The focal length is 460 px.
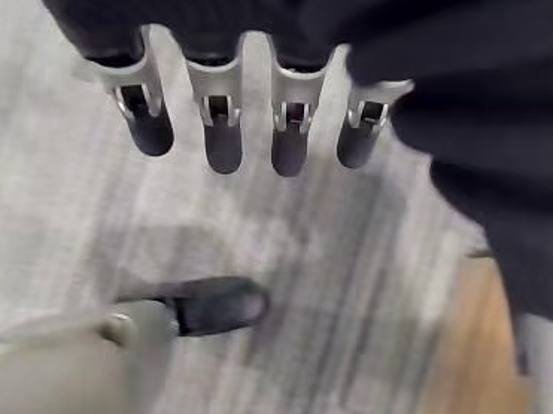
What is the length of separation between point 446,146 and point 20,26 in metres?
0.631

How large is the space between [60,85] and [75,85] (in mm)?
17

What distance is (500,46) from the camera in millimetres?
51

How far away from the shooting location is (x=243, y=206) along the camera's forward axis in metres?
0.570

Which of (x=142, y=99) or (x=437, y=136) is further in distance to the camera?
(x=142, y=99)

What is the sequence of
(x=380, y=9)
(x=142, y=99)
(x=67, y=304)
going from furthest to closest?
(x=67, y=304) → (x=142, y=99) → (x=380, y=9)

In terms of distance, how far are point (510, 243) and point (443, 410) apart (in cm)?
59.3

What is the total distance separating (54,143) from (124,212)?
0.378 ft

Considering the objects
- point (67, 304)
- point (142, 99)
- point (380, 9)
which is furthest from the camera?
point (67, 304)

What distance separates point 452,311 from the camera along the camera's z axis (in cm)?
57.3

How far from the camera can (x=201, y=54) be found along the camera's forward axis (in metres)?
0.136

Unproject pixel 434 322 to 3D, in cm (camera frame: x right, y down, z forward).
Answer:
(20.2, 14.8, 57.4)

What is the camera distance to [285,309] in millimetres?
567

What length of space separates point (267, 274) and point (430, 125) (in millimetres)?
510

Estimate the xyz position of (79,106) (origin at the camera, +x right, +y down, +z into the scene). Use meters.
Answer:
(-0.233, -0.118, 0.568)

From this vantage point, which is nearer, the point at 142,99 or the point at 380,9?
the point at 380,9

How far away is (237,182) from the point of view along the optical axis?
0.571 meters

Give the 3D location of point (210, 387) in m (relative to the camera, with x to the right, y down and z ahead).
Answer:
(-0.081, 0.229, 0.557)

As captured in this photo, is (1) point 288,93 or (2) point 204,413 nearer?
(1) point 288,93

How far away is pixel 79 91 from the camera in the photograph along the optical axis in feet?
1.868

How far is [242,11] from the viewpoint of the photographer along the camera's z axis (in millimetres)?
79

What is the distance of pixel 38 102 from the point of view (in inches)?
22.31

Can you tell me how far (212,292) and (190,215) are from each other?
101mm
